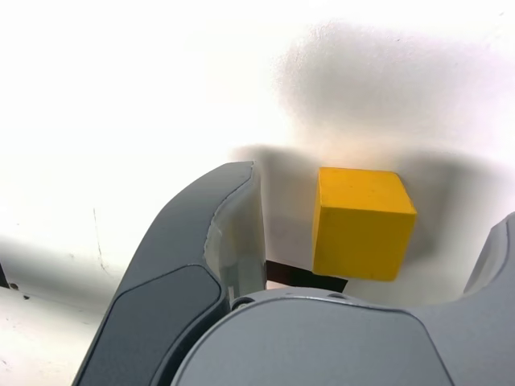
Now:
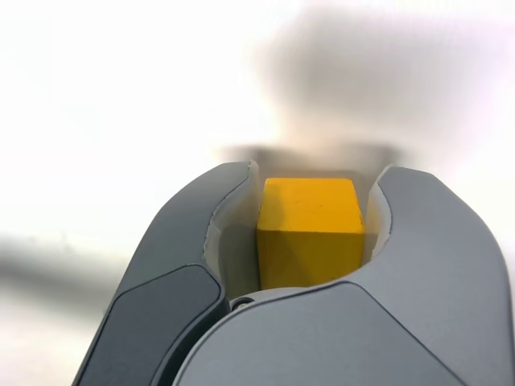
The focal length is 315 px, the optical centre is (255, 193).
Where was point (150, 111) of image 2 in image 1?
[189, 147]
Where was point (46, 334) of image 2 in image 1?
[74, 346]
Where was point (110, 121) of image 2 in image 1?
[152, 155]
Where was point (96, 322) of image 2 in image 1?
hidden
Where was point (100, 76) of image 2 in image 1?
[146, 116]
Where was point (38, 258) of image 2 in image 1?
[74, 274]
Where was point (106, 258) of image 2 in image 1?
hidden
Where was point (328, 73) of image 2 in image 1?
[354, 118]
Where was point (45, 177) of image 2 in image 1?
[88, 202]
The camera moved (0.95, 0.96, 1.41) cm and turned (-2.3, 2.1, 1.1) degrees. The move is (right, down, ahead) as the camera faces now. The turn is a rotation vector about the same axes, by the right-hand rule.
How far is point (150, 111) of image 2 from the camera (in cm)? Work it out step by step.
Same point in image 1: (189, 147)
Lens distortion: small
Without the rotation = (189, 147) rotated by (2.3, -2.1, -1.1) degrees = (175, 135)
Disparity in x = 175 - 150 = 25 px
Pixels from centre = 175 - 255 = -80 px
Depth = (focal length · move right - pixels from centre · move ahead) / disparity = (315 · 0.95 - (-80) · 1.41) / 25 = (299.25 - (-112.8)) / 25 = 412.05 / 25 = 16.5 cm
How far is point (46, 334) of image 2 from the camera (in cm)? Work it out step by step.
Same point in image 1: (74, 346)
Lens distortion: small
Without the rotation = (74, 346) rotated by (2.3, -2.1, -1.1) degrees = (65, 337)
Disparity in x = 65 - 46 = 19 px
Pixels from centre = 65 - 255 = -190 px
Depth = (focal length · move right - pixels from centre · move ahead) / disparity = (315 · 0.95 - (-190) · 1.41) / 19 = (299.25 - (-267.9)) / 19 = 567.15 / 19 = 29.8 cm
